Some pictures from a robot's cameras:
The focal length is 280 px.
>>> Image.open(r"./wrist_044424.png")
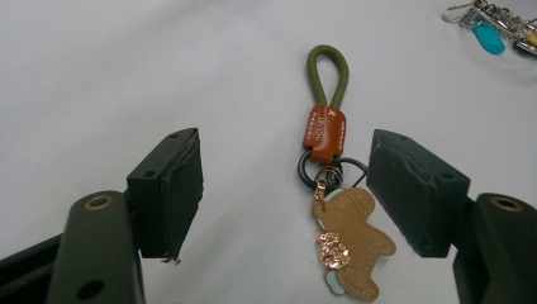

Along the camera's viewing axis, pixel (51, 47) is 18.6 cm out.
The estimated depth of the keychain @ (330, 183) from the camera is 16.0 cm.
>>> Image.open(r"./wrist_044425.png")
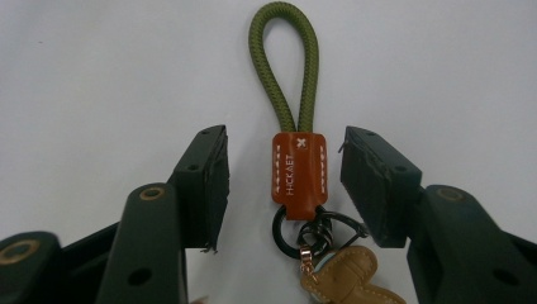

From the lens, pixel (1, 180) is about 13.4 cm away.
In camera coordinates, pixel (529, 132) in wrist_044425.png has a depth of 14.2 cm.
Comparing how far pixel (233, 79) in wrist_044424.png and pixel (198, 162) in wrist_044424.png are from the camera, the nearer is pixel (198, 162) in wrist_044424.png.
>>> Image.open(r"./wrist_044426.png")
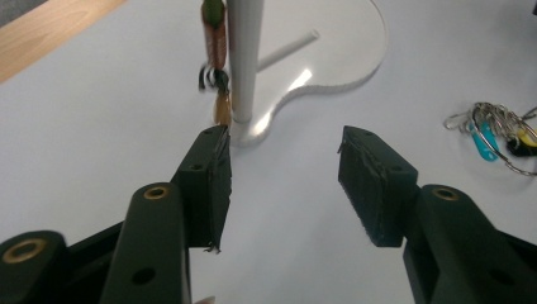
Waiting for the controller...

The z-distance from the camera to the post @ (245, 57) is 17.7 cm.
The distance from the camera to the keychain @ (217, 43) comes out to 16.4 cm.
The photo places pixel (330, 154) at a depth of 27.4 cm.
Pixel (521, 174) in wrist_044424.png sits 19.7 cm from the camera.
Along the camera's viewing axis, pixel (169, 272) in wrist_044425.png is 5.1 cm out.
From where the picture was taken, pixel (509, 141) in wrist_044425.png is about 14.2 cm away.
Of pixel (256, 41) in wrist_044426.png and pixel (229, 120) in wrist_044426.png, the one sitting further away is pixel (229, 120) in wrist_044426.png.
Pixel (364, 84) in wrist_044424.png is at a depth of 21.4 cm.
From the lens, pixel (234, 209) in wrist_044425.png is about 13.6 cm away.
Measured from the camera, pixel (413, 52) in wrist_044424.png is 24.1 cm away.
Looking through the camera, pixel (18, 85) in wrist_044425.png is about 13.6 cm away.
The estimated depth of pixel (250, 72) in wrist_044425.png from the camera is 13.9 cm.
